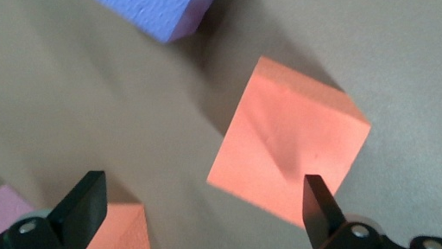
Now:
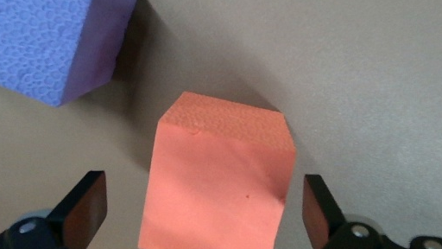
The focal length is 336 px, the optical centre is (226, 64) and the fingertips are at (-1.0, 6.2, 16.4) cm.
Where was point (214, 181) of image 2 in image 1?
[289, 137]
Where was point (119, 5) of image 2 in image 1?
out of view
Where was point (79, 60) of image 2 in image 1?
[191, 6]
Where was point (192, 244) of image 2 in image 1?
[258, 187]
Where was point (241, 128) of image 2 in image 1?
[319, 96]
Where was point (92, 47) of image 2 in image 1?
out of view
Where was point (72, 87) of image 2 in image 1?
[178, 29]
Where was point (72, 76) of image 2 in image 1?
[182, 19]
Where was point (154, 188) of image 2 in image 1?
[234, 131]
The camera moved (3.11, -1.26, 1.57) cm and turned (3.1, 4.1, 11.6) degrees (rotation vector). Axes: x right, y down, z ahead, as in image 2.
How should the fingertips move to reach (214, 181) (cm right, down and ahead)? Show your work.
Match in image 1: (289, 137)
Lens distortion: small
Without the rotation = (289, 137) rotated by (-3.1, -4.1, -11.6) degrees = (280, 143)
Parallax in x = 280 - 214 = 66 px
Pixels from centre = 280 - 226 = 54 px
Depth = (focal length * move right - pixels from centre * move ahead) / parallax = (336 * 3.11 - 54 * 1.57) / 66 = (1044.96 - 84.78) / 66 = 960.18 / 66 = 14.5 cm
Right of the camera = (x - centre x) * depth / focal length = (214 - 226) * 14.5 / 336 = -0.5 cm
Down from the camera = (y - centre y) * depth / focal length = (181 - 64) * 14.5 / 336 = 5.0 cm
From the fingertips = (right, down, depth) - fingertips = (-0.5, 5.0, 14.5) - (-1.0, 6.2, 16.4) = (0.5, -1.2, -1.9) cm
Between the fingers? maybe
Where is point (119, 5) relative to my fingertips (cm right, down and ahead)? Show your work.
Match in image 1: out of view, so can't triangulate
Depth by eye ~ 17.0 cm
Right of the camera = (x - centre x) * depth / focal length = (119 - 226) * 17.0 / 336 = -5.4 cm
Down from the camera = (y - centre y) * depth / focal length = (5 - 64) * 17.0 / 336 = -3.0 cm
From the fingertips = (right, down, depth) - fingertips = (-5.4, -3.0, 17.0) - (-1.0, 6.2, 16.4) = (-4.4, -9.2, 0.6) cm
Between the fingers? no
